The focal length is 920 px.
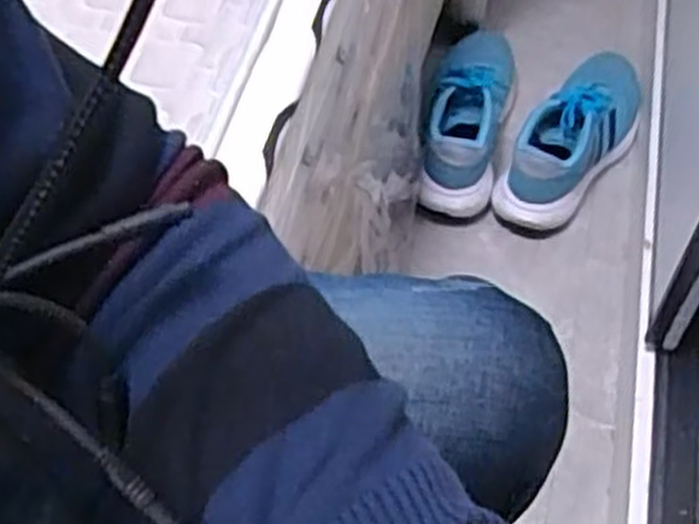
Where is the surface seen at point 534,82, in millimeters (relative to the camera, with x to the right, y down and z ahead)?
(270, -259, 1374)

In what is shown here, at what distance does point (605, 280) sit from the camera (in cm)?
113.7

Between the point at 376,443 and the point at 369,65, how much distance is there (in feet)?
1.913

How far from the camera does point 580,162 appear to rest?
1.170 meters

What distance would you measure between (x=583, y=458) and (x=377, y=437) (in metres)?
0.773

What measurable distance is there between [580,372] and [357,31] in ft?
1.662

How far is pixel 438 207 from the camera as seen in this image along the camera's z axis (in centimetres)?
117.2

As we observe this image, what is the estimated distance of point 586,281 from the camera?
1133 mm

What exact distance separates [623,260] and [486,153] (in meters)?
0.217

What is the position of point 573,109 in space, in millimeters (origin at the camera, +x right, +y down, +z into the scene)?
(282, -191, 1187)

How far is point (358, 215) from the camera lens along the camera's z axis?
100.0cm

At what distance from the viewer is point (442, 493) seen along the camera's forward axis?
0.292 meters

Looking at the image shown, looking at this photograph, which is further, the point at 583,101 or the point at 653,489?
the point at 583,101

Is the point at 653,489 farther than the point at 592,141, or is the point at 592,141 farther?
the point at 592,141

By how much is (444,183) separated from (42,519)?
87.2 cm

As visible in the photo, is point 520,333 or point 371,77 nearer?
point 520,333

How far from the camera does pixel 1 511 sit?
0.345 m

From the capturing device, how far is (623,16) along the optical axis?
1.387 metres

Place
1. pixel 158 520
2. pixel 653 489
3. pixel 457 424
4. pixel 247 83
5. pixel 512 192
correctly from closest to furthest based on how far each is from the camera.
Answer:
pixel 158 520, pixel 457 424, pixel 247 83, pixel 653 489, pixel 512 192

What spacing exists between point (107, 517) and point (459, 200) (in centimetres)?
86.5

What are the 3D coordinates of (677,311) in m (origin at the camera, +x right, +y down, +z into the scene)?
(0.305, 0.047, 0.852)

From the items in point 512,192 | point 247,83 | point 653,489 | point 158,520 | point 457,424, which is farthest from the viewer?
point 512,192

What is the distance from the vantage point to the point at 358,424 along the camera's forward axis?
1.003 feet
